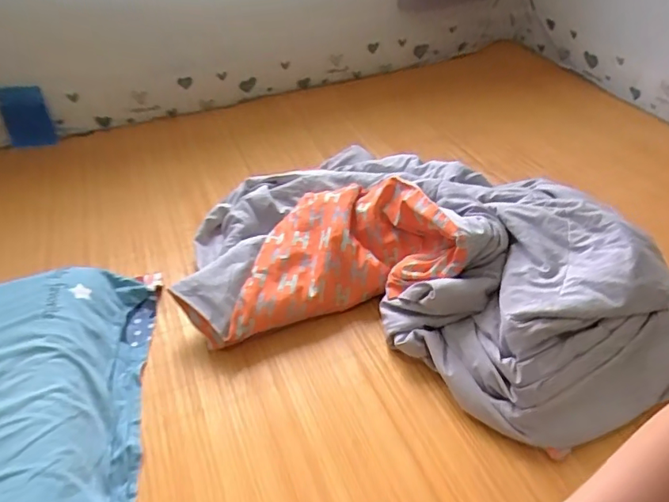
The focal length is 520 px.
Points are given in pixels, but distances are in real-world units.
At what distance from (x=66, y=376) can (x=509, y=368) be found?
0.655m

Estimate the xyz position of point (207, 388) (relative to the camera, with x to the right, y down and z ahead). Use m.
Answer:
(-0.208, 0.225, 0.860)

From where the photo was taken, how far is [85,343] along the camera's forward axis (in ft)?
2.818

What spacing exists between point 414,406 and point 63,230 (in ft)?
3.301

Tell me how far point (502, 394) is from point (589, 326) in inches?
6.36

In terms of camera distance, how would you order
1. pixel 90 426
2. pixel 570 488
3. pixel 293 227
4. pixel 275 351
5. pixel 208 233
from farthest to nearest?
pixel 208 233, pixel 293 227, pixel 275 351, pixel 90 426, pixel 570 488

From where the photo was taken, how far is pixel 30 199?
129.9 centimetres

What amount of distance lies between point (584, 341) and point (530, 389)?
108 mm

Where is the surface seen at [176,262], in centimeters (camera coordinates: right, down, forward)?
(-33.5, 2.4, 112.4)

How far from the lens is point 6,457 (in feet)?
2.244

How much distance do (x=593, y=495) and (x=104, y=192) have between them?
132.0cm

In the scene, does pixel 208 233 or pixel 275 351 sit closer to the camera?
pixel 275 351

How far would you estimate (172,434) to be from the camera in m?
0.801

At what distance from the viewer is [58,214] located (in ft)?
4.343

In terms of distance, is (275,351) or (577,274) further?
(275,351)

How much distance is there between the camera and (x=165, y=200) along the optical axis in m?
1.363

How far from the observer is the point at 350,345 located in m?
0.902

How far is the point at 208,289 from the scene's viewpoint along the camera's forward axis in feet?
3.019

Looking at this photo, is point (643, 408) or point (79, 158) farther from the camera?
point (79, 158)

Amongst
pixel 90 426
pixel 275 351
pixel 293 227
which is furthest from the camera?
pixel 293 227

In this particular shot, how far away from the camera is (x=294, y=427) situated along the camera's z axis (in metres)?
0.786

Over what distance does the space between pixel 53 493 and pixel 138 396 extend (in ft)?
0.711

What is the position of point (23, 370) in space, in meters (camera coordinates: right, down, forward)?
(-0.459, 0.177, 0.792)
